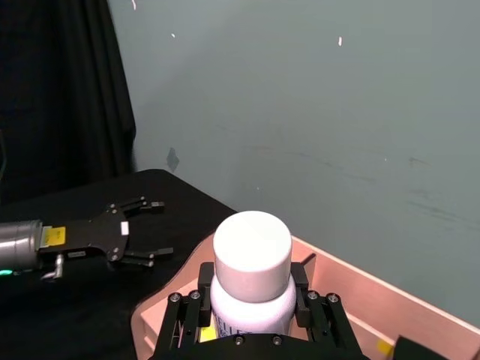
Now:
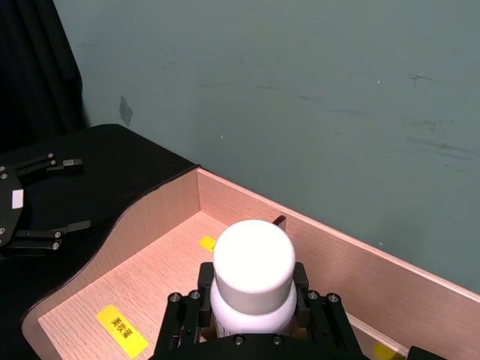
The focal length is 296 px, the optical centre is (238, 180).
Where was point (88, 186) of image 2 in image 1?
[144, 222]
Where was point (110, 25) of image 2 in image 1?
[172, 93]
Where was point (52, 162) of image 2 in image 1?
[144, 203]
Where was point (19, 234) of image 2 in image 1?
[127, 253]
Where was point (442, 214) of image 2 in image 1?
[440, 264]
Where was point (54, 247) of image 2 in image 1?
[150, 265]
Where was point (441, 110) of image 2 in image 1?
[434, 185]
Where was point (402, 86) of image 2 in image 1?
[405, 165]
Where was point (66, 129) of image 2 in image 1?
[117, 170]
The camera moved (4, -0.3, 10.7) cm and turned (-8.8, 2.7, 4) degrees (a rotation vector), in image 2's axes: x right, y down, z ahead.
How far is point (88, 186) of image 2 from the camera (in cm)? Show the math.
Same point in image 1: (144, 222)
Lens distortion: small
Without the rotation = (144, 222) rotated by (8.8, -2.7, -4) degrees = (131, 184)
Shift in x = 131 - 88 = 43 px
Pixels from centre = 131 - 238 = -107 px
Depth = (focal length * move right - pixels from centre * move ahead) / shift = (296 * 4 - (-107) * 10.7) / 43 = (1184 - (-1144.9)) / 43 = 2328.9 / 43 = 54.2 cm
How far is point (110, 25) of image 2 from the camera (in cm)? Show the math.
Same point in image 1: (172, 93)
Lens distortion: small
Without the rotation = (172, 93) rotated by (8.8, -2.7, -4) degrees = (145, 45)
Shift in x = 145 - 110 = 35 px
Pixels from centre = 145 - 238 = -93 px
Depth = (focal length * move right - pixels from centre * move ahead) / shift = (296 * 4 - (-93) * 10.7) / 35 = (1184 - (-995.1)) / 35 = 2179.1 / 35 = 62.3 cm
